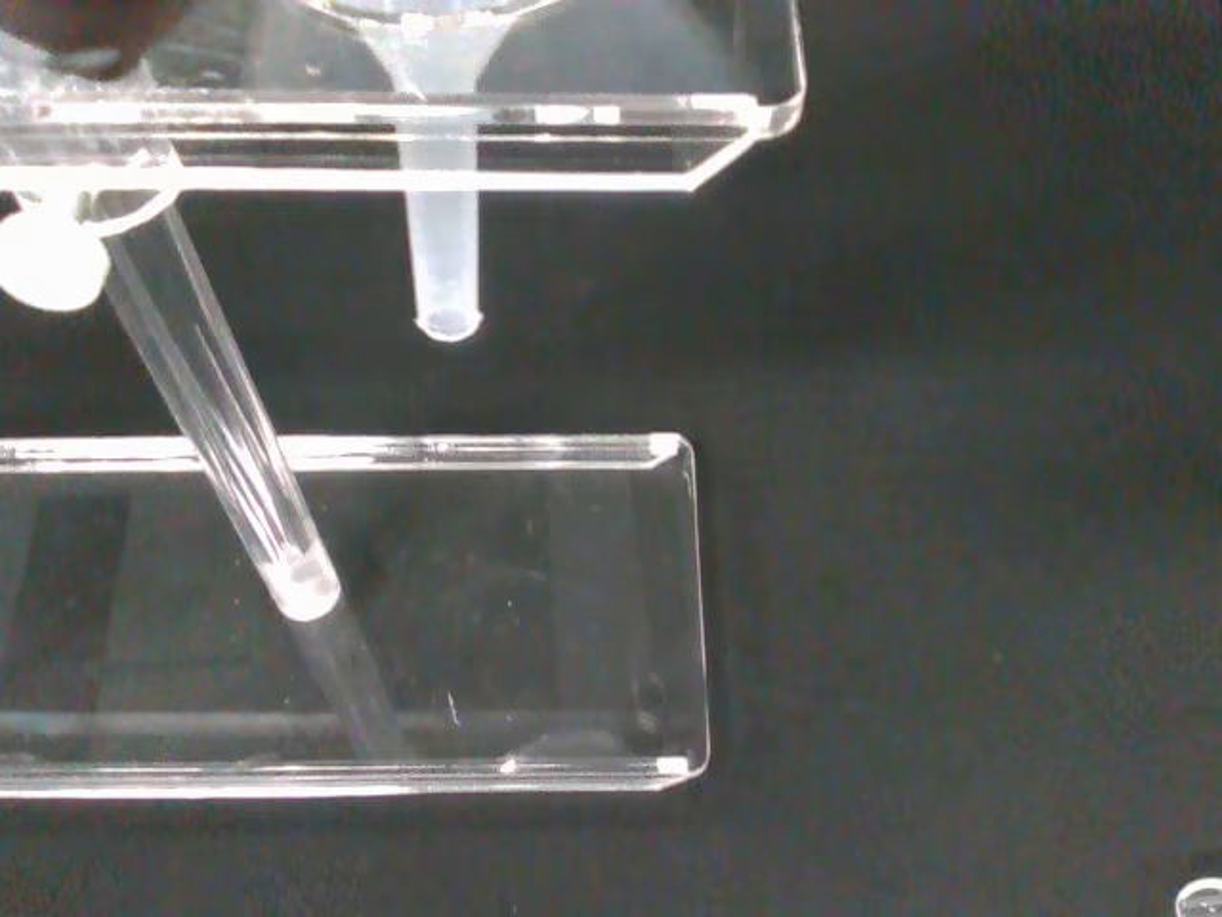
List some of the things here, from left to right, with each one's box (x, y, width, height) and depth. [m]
1. clear acrylic rack: [0, 0, 806, 799], 0.298 m
2. translucent plastic tube: [107, 206, 235, 415], 0.199 m

